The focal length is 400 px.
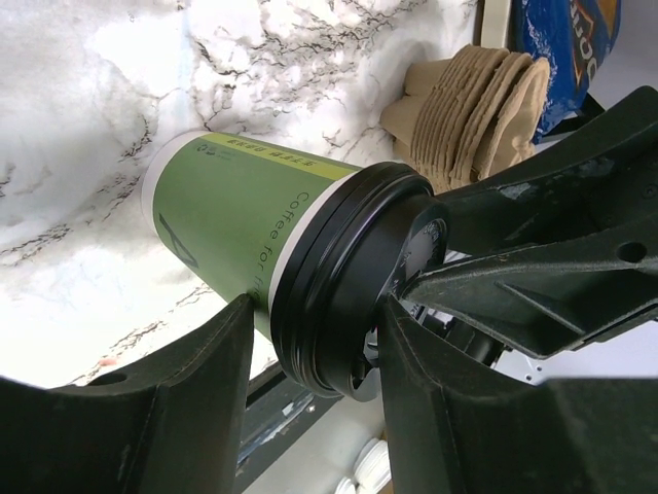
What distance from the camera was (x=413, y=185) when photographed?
135mm

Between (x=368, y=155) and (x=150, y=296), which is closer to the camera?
(x=150, y=296)

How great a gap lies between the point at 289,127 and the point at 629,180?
17.6cm

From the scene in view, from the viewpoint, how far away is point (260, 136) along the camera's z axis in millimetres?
229

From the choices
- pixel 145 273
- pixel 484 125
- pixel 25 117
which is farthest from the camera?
pixel 484 125

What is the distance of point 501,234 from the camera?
19.4 centimetres

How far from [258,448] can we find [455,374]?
0.04 m

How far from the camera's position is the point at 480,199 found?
0.573ft

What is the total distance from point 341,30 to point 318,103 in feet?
0.15

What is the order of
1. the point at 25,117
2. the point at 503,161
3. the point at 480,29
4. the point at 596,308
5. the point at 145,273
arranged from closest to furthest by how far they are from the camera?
the point at 25,117 < the point at 596,308 < the point at 145,273 < the point at 503,161 < the point at 480,29

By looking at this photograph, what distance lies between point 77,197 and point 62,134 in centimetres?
2.6

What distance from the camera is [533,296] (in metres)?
0.17

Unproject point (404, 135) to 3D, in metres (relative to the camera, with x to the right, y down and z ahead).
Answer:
(0.056, -0.089, 0.309)

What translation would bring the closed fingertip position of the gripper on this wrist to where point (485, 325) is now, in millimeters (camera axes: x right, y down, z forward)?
(74, 14, 28)

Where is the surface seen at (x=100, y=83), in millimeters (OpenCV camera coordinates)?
(-88, -64, 151)

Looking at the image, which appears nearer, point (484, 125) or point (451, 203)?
point (451, 203)

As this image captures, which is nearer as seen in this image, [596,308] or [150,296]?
[596,308]

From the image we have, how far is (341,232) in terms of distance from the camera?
0.391 feet

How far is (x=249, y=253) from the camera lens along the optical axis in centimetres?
13.5

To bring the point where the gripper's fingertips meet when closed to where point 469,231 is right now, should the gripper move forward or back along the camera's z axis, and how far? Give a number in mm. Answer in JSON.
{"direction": "forward", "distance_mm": 41}

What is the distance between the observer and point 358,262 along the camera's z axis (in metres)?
0.12

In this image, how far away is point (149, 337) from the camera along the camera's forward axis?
22.4 centimetres

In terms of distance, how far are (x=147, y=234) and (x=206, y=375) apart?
141 millimetres

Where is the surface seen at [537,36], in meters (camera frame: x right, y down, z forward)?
(0.195, -0.204, 0.378)

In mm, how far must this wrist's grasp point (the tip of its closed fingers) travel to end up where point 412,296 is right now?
39

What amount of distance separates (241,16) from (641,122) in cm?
17.8

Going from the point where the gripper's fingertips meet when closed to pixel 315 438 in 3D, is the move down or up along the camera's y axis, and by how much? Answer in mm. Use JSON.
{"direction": "down", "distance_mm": 223}
